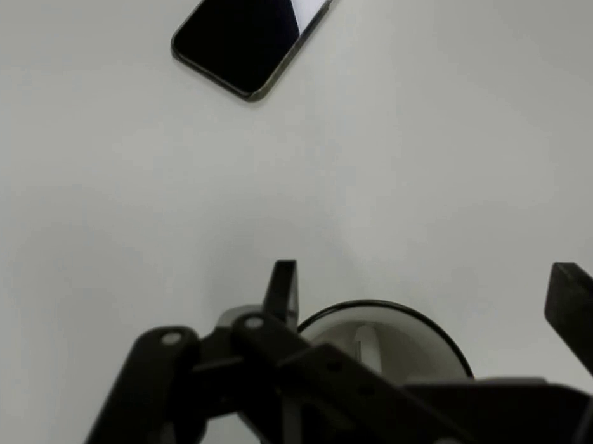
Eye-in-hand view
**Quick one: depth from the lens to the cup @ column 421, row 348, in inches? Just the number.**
8.7

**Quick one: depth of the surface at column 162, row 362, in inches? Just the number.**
4.0

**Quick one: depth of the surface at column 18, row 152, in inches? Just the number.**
12.4

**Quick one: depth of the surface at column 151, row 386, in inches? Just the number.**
3.8

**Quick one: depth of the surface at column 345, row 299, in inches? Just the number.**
11.5

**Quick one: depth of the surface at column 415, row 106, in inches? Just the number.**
12.7

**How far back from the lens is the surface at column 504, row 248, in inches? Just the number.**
11.8

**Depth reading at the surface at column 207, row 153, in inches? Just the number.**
12.4

